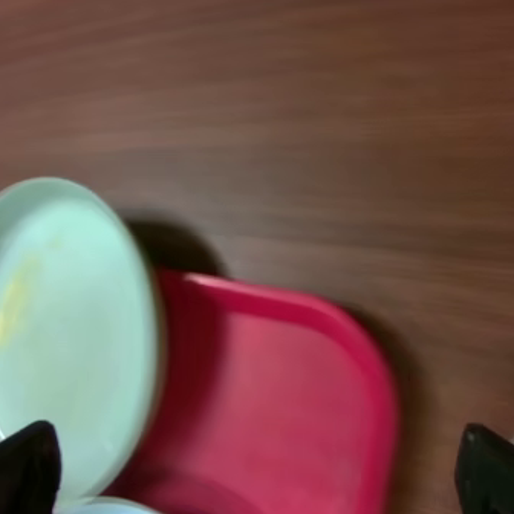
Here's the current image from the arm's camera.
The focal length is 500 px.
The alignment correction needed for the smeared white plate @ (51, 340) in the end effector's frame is 12.8 centimeters to the left and 9.6 centimeters down.
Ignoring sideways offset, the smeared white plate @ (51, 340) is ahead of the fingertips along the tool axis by 18.2 centimeters.
